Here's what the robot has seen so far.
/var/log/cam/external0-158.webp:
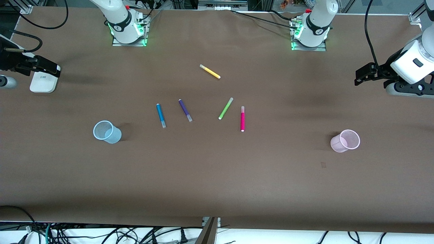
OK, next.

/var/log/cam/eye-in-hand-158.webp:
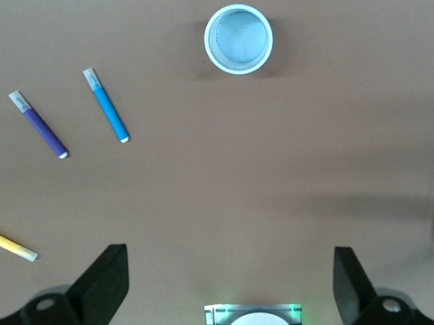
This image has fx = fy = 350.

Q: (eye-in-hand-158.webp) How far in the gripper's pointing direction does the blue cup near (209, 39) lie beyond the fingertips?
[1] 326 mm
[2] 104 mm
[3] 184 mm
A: [1] 326 mm
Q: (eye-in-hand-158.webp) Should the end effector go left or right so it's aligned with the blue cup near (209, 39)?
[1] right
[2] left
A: [2] left
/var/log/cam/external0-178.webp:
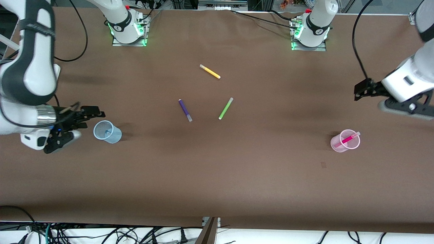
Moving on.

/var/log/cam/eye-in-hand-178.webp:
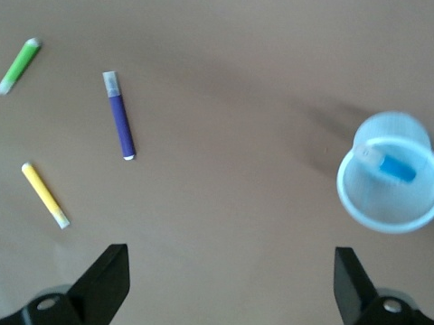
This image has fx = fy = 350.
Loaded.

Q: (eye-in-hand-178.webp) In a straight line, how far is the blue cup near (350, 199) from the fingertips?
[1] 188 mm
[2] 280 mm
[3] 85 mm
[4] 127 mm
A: [1] 188 mm
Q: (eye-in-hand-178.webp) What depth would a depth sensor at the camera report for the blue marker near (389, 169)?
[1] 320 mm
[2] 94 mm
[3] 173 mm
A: [1] 320 mm
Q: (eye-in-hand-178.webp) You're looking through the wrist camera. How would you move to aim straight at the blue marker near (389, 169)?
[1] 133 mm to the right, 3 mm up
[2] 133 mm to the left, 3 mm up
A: [1] 133 mm to the right, 3 mm up
